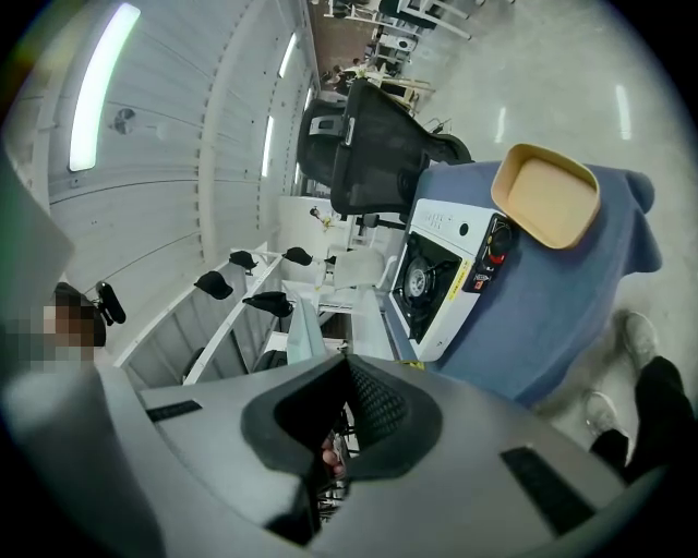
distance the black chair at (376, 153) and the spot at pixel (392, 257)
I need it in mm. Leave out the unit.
604

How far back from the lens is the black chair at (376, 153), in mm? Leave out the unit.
506

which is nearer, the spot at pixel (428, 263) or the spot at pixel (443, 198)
spot at pixel (428, 263)

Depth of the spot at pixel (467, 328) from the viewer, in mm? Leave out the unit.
295

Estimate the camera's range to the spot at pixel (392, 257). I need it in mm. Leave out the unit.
988

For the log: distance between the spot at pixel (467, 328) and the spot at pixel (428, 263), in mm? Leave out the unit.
164

